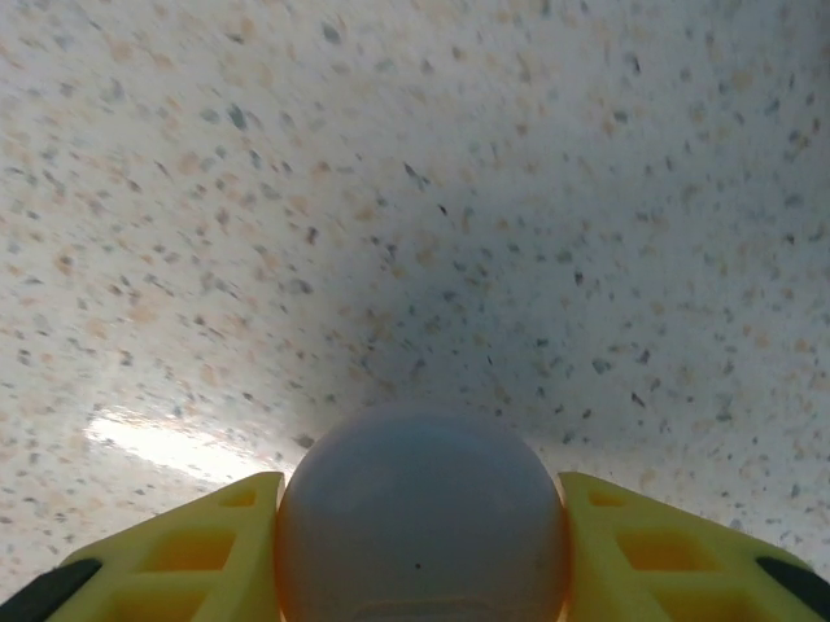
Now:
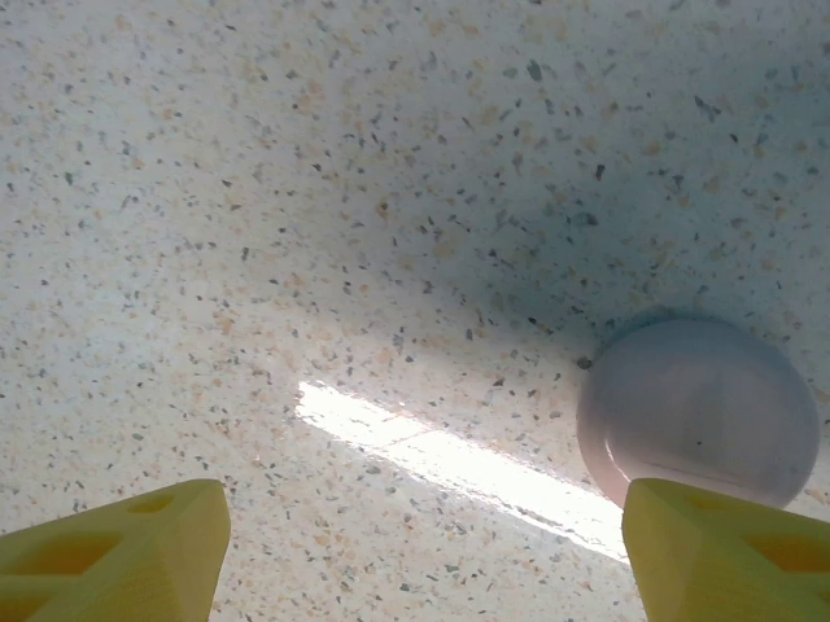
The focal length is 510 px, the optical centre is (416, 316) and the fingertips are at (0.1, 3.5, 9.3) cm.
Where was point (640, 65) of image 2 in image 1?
[349, 124]
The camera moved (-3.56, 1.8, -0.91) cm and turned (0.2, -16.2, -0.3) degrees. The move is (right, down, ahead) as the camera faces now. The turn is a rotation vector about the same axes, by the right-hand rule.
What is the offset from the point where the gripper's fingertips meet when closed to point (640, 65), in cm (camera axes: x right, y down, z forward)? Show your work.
Match in image 1: (349, 124)
Lens distortion: small
Corrected for the turn = (349, 124) rotated by (-0.2, 16.2, 0.3) degrees = (495, 125)
Parallax in x = 495 - 640 = -145 px
Pixels from centre = 495 - 416 = 79 px
Depth = (focal length × move right - pixels from centre × move ahead) / parallax = (510 × (-3.56) - 79 × (-0.91)) / (-145) = (-1815.6 - (-71.89)) / (-145) = -1743.71 / (-145) = 12.0 cm
Right of the camera = (x - centre x) × depth / focal length = (640 - 416) × 12.0 / 510 = 5.3 cm
Down from the camera = (y - centre y) × depth / focal length = (65 - 316) × 12.0 / 510 = -5.9 cm
From the fingertips = (right, down, depth) - fingertips = (5.3, -5.9, 12.0) - (0.1, 3.5, 9.3) = (5.2, -9.4, 2.7) cm
Is that point where the fingertips would close? no
